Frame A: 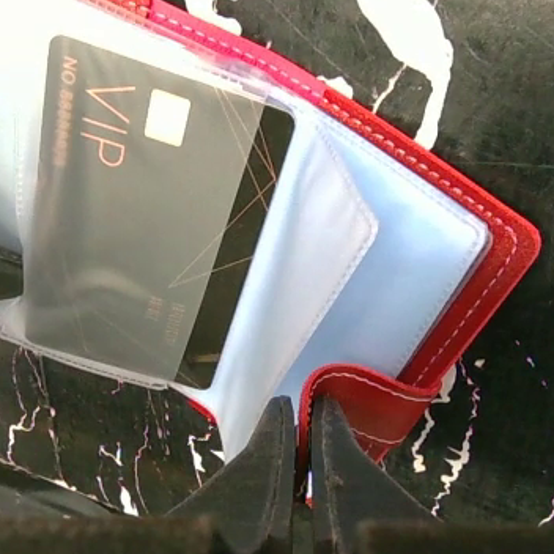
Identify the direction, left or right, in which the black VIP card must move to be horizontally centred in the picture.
right
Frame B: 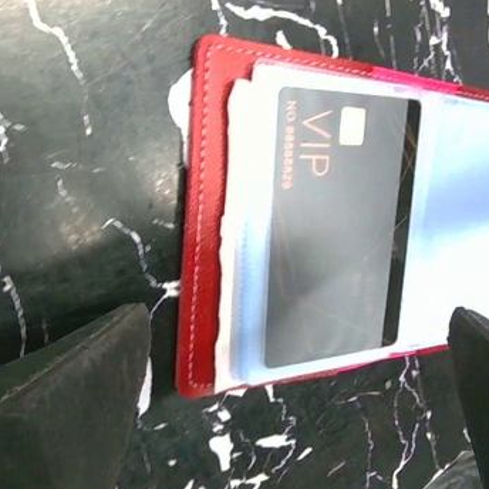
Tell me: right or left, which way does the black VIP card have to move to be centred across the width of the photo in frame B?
left
